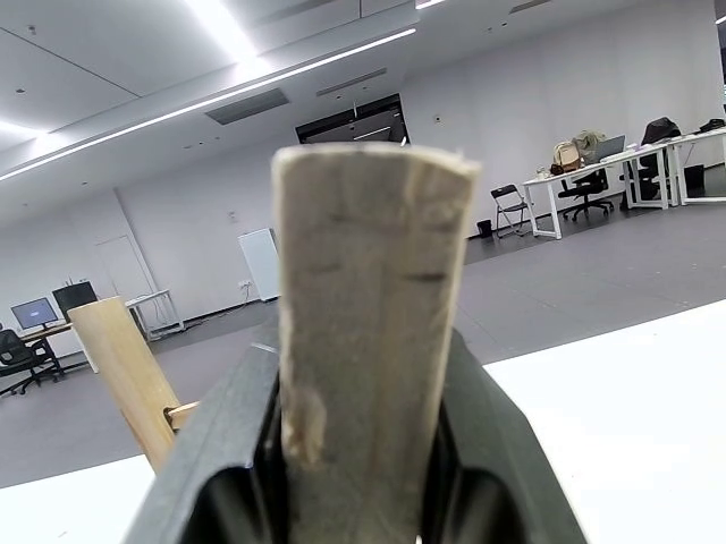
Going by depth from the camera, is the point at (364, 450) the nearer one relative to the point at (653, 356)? Yes.
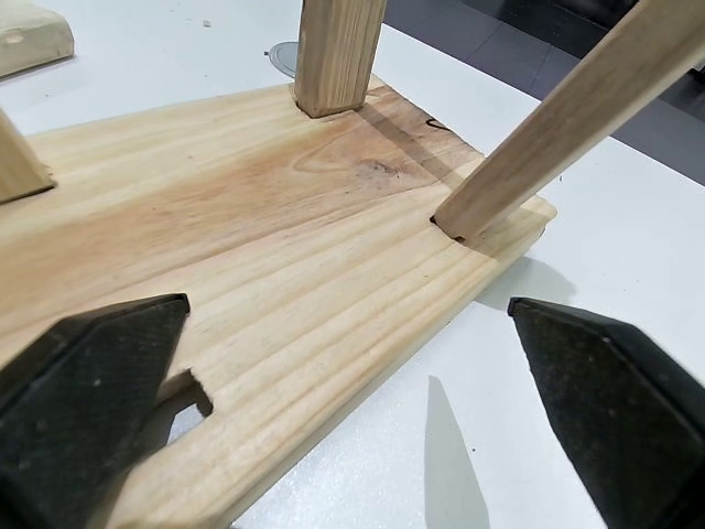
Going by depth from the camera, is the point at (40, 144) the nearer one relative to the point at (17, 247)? No.
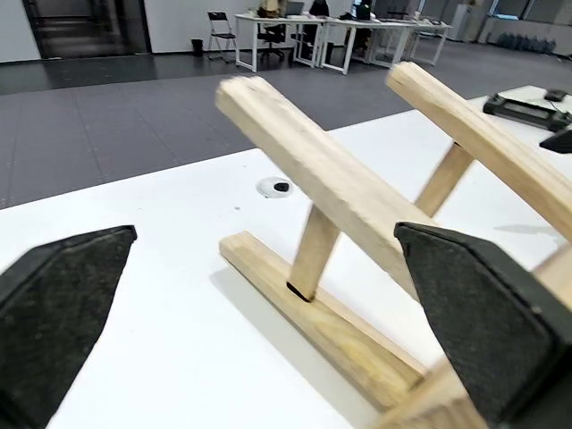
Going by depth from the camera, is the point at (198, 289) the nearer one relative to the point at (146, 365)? No.
